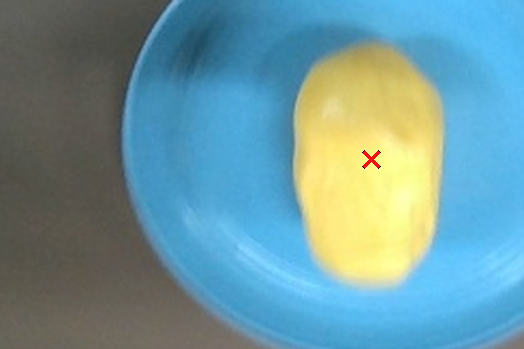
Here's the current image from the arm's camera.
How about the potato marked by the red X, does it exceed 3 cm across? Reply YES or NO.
YES.
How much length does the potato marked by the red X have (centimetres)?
Approximately 9.0 cm.
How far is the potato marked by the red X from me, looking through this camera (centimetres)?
Approximately 28.8 cm.
